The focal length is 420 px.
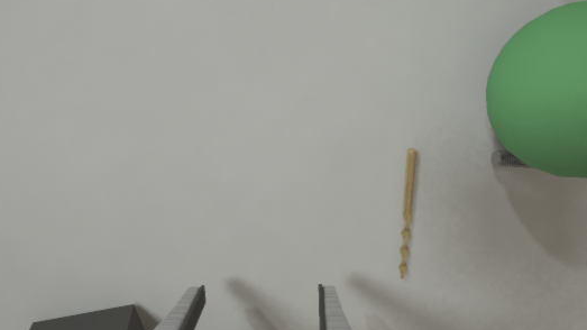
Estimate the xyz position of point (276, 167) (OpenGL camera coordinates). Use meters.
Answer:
(-0.005, -0.001, -0.126)

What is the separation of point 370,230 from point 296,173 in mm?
35

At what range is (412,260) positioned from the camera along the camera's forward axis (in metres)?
0.152

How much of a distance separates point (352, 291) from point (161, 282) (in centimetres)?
6.8

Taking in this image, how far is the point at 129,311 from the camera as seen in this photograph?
5.47 inches

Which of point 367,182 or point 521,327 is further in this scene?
point 521,327

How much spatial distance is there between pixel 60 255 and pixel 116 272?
17 millimetres

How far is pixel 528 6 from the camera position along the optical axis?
0.368ft

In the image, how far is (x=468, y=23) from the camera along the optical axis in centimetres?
11.2

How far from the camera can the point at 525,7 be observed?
0.112 m

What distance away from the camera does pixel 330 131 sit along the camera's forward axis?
0.123 metres

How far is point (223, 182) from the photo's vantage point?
0.126 metres

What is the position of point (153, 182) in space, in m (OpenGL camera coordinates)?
(-0.041, -0.005, -0.123)

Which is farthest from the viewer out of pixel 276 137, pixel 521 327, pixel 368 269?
pixel 521 327

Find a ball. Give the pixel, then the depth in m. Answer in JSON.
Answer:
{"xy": [583, 89], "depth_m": 0.084}

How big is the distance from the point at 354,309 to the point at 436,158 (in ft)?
0.221

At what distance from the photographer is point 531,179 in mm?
141

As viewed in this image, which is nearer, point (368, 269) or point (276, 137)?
point (276, 137)
